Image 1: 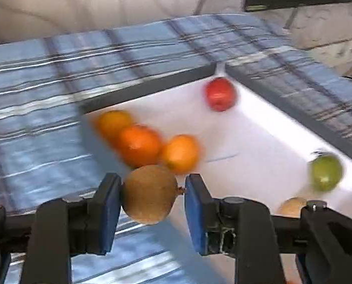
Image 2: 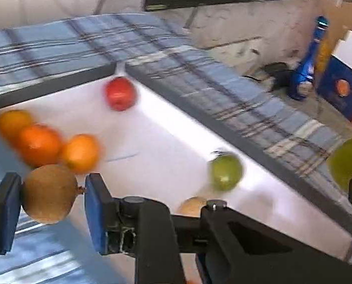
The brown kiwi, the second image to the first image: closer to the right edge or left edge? Right edge
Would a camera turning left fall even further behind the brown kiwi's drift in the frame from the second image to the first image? Yes
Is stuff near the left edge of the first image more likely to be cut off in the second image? Yes
